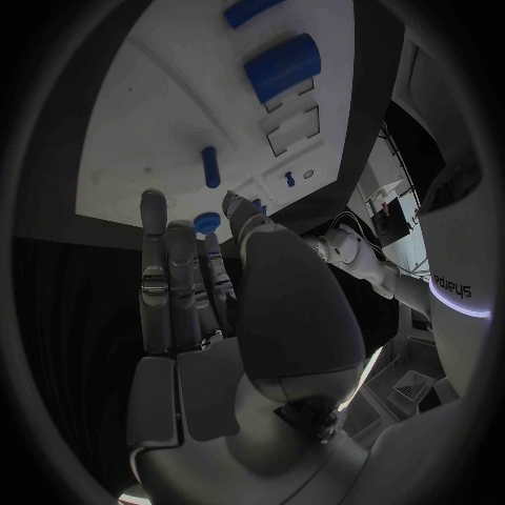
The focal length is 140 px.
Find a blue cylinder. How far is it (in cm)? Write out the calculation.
Position in the image: (209, 155)
Edges: (208, 147), (213, 187)
Size in the image = sqrt((213 - 208)^2 + (187 - 147)^2) = 40 px
Physical size ≈ 4.2 cm
Depth = focal length * physical size / size in the image = 140 * 4.2 / 40 = 14.7 cm
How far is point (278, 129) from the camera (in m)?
0.135
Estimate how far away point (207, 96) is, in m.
0.096
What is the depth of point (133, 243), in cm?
26.6
